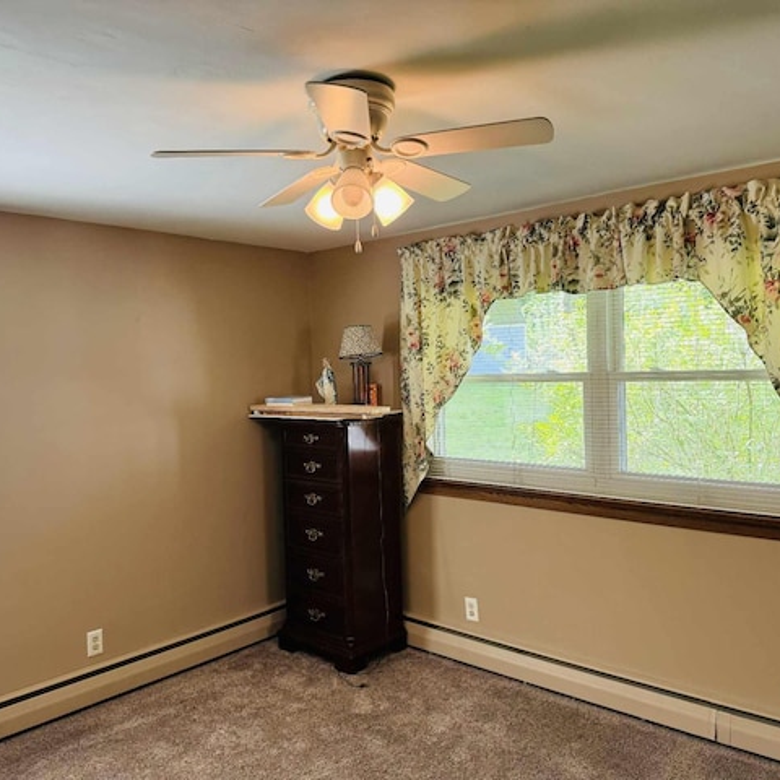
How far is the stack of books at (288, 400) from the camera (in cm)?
385.3
